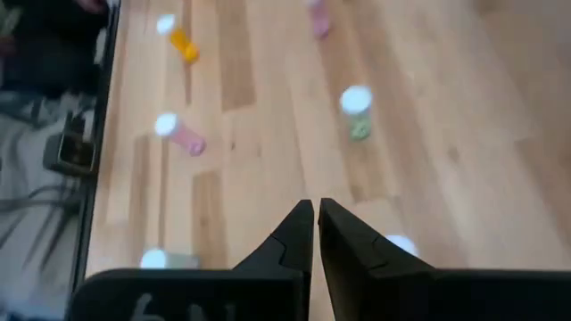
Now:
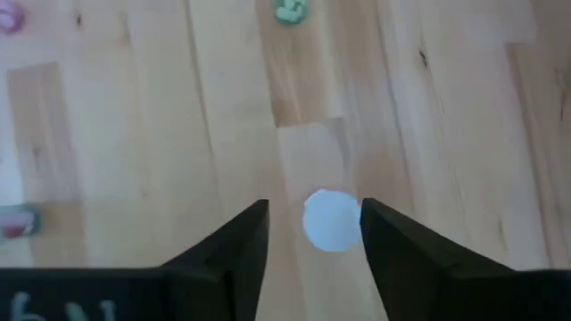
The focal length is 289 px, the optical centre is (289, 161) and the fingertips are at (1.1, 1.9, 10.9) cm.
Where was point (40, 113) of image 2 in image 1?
[207, 200]
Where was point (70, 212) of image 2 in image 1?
[219, 262]
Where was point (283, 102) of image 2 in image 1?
[357, 187]
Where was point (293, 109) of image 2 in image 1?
[364, 191]
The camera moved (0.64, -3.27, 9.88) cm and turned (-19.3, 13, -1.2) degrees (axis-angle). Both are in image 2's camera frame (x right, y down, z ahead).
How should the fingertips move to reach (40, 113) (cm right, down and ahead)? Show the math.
In image 1: (207, 200)
Lens distortion: small
Without the rotation = (207, 200) rotated by (19.3, -13, 1.2) degrees = (128, 97)
Disparity in x = 128 − 40 = 88 px
Pixels from centre = 128 − 289 = -161 px
Depth = (focal length × move right − pixels from centre × move ahead) ÷ disparity = (289 × 0.64 − (-161) × 9.88) ÷ 88 = (184.96 − (-1590.68)) ÷ 88 = 1775.64 ÷ 88 = 20.2 cm
Right of the camera ≈ -17.7 cm
Down from the camera ≈ -3.4 cm
Offset = (right, down, depth) − fingertips = (-17.7, -3.4, 20.2) − (1.1, 1.9, 10.9) = (-18.8, -5.3, 9.3) cm
Between the fingers? no
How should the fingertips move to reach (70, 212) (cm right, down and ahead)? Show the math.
In image 1: (219, 262)
Lens distortion: small
Without the rotation = (219, 262) rotated by (19.3, -13, 1.2) degrees = (149, 162)
Disparity in x = 149 − 70 = 79 px
Pixels from centre = 149 − 289 = -140 px
Depth = (focal length × move right − pixels from centre × move ahead) ÷ disparity = (289 × 0.64 − (-140) × 9.88) ÷ 79 = (184.96 − (-1383.2)) ÷ 79 = 1568.16 ÷ 79 = 19.9 cm
Right of the camera ≈ -15.3 cm
Down from the camera ≈ 3.5 cm
Offset = (right, down, depth) − fingertips = (-15.3, 3.5, 19.9) − (1.1, 1.9, 10.9) = (-16.4, 1.6, 9.0) cm
Between the fingers? no
